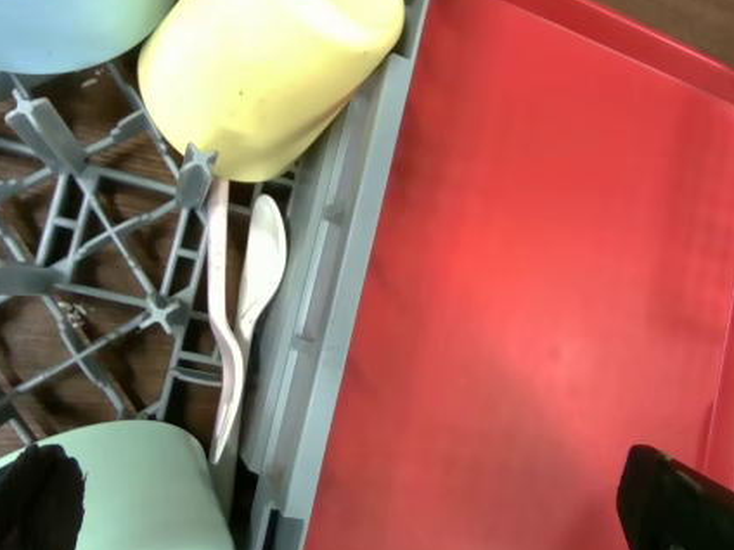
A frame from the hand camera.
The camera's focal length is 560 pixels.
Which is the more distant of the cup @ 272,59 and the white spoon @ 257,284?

The white spoon

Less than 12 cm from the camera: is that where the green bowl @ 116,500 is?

No

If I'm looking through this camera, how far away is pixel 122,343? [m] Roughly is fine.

Approximately 0.25 m

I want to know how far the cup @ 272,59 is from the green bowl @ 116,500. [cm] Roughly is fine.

Approximately 14 cm

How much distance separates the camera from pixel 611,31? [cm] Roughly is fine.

Approximately 35 cm

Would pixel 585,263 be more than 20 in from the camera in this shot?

No

